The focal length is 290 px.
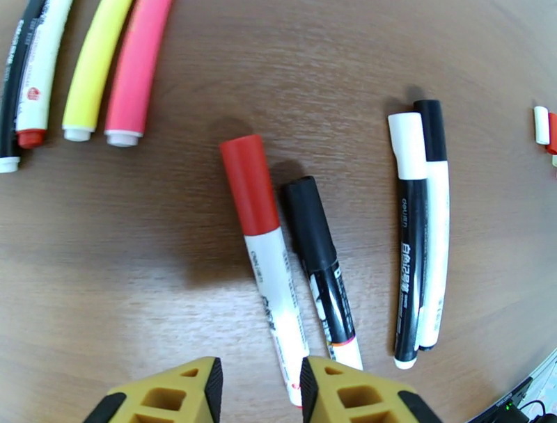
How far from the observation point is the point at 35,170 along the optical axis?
0.11 metres

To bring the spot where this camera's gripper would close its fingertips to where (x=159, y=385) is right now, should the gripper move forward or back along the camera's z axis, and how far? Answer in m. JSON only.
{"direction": "back", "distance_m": 0.023}

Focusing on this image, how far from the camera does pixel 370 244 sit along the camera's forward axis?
0.14 m

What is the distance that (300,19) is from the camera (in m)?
0.11

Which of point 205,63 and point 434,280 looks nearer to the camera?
point 205,63

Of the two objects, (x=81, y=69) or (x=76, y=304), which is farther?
(x=76, y=304)

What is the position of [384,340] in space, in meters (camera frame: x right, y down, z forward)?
(0.071, 0.071, 0.152)

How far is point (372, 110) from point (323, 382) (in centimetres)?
11.7

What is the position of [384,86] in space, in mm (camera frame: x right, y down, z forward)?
(59, -66, 125)

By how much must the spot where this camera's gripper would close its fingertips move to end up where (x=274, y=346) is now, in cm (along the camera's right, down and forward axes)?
(0.2, 1.6, 5.0)

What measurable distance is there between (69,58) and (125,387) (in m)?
0.14

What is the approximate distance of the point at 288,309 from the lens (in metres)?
0.12

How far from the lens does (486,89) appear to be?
13.5 centimetres

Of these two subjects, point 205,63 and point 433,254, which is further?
point 433,254

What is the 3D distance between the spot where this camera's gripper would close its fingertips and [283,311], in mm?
33

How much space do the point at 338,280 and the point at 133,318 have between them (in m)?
0.10

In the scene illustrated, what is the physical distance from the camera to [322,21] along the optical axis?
11.4 centimetres

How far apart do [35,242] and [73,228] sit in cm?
2.8

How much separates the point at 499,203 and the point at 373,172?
11.4 centimetres

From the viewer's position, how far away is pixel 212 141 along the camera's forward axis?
0.12m

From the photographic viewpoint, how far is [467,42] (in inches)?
5.02

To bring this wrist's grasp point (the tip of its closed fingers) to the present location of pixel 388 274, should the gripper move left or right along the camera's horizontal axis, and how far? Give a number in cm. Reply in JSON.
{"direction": "right", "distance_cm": 6.3}

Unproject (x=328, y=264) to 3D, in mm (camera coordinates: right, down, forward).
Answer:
(27, 19, 122)

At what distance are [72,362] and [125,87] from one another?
149 millimetres

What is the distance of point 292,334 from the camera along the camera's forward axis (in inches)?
4.88
